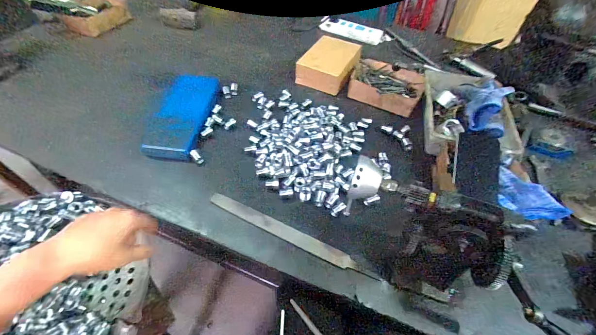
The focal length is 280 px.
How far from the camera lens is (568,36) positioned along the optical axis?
2.429ft

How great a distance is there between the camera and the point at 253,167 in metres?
0.528

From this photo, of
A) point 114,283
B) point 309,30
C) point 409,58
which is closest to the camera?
point 114,283

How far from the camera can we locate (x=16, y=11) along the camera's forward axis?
2.275 ft

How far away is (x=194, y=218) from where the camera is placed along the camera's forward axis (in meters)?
0.467

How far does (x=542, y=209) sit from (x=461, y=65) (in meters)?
0.502

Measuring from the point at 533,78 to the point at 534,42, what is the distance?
0.206m

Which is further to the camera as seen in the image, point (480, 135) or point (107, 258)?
point (480, 135)

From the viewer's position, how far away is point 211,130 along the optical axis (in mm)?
575

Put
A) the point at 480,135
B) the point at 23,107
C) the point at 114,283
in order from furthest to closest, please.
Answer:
the point at 23,107
the point at 480,135
the point at 114,283

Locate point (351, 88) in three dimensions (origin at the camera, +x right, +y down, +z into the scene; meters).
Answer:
(0.133, -0.198, 0.695)

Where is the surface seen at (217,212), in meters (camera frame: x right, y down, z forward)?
(-0.139, 0.077, 0.477)

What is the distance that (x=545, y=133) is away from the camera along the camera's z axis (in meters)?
0.627

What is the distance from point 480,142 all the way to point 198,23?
34.02 inches

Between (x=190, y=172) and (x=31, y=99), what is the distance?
1.545 ft

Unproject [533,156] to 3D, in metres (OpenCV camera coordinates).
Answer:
(0.527, -0.024, 0.620)

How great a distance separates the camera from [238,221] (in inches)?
18.48

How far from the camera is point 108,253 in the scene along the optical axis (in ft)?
1.005

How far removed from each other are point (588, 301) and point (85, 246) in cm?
70.1

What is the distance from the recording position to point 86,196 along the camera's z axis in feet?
1.659

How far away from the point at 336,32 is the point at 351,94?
351mm

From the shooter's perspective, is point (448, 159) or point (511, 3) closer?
point (448, 159)

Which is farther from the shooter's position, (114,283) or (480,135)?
(480,135)
